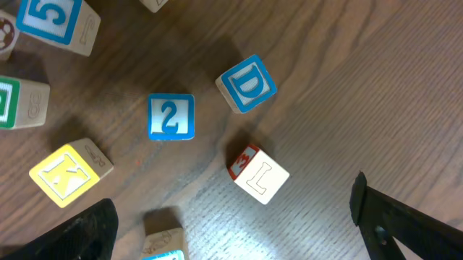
Which side of the green block @ (x=10, y=84) would I tap, left or right as seen in the image, to move it closer to the cube @ (x=244, y=84)? -> left
In the camera's image, would moving the cube @ (x=244, y=84) straight to the right head it toward the green block @ (x=10, y=84)? -> no
